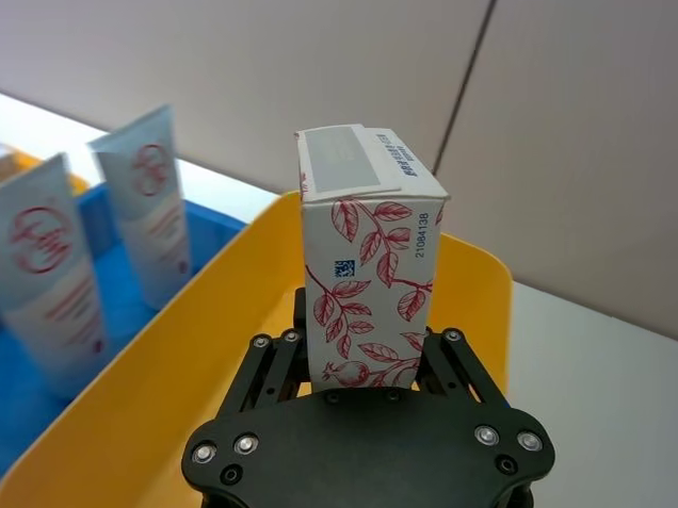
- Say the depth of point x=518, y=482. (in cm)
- The camera is 10 centimetres from point x=518, y=482.
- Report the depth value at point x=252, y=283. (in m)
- Close to 0.34 metres.
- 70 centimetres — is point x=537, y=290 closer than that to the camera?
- yes
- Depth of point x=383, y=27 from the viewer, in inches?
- Close to 15 inches.
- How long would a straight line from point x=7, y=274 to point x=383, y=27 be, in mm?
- Just about 339 millimetres.
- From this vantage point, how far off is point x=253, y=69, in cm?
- It's 45 centimetres away.
